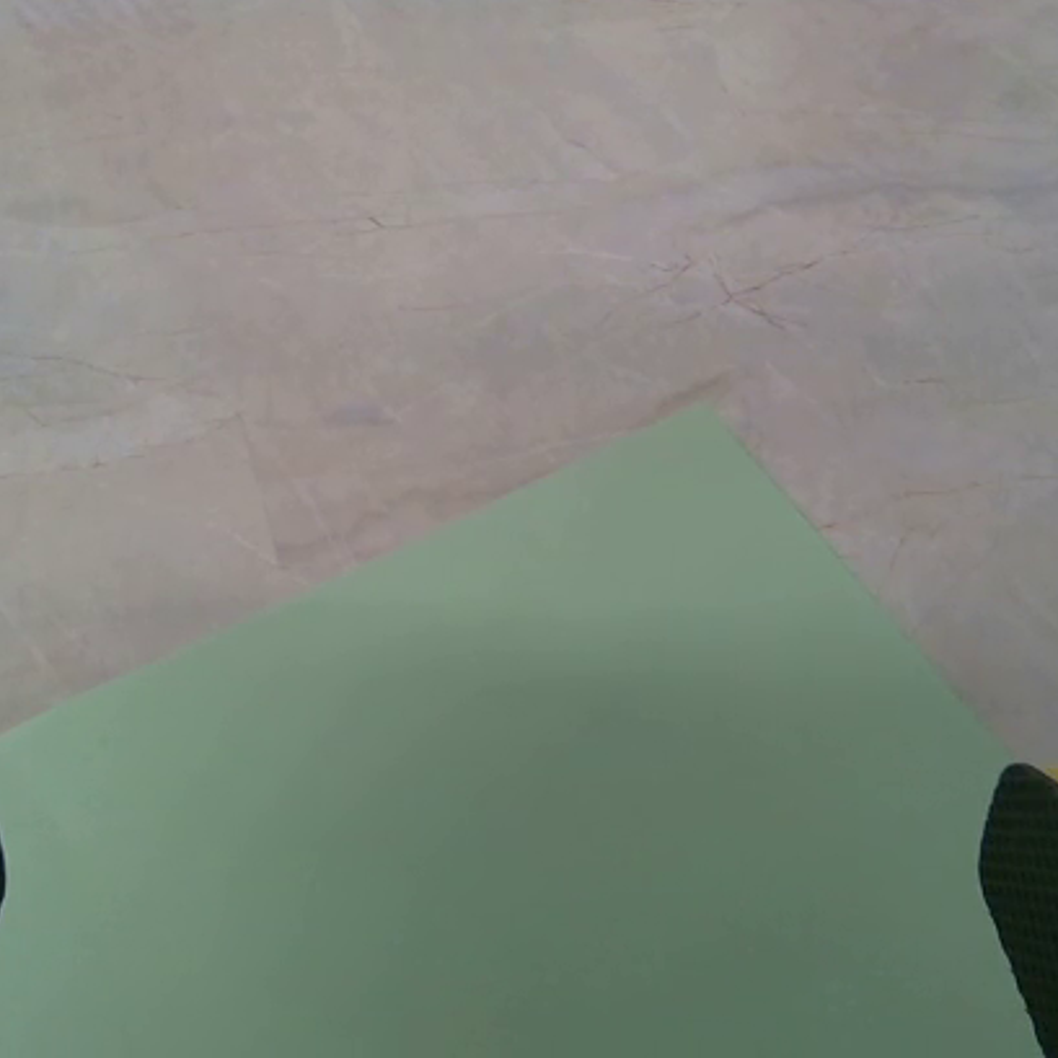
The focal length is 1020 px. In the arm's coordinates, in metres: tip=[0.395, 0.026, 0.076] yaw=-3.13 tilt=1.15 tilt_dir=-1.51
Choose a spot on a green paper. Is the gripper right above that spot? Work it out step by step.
Green paper: at (593, 774)
Going straight down, the gripper lands at: (546, 981)
Offset right in the image ~ 0.008 m
Offset up in the image ~ 0.030 m
Image right, in the arm's axes = (cos(yaw), sin(yaw)) = (cos(-3.13), sin(-3.13)) = (-1.000, -0.012)
Image up, in the arm's axes = (-sin(yaw), cos(yaw)) = (0.012, -1.000)
Move = offset right * image right + offset up * image up = 0.008 * (-1.000, -0.012) + 0.030 * (0.012, -1.000) = (-0.008, -0.030) m
Target = tip + move = (0.395, 0.026) + (-0.008, -0.030) = (0.387, -0.004) m
Length of the move = sqrt((-0.008)**2 + (-0.030)**2) = 0.031 m
Lined up (within 0.02 m)? 0.031 >= 0.02, so no
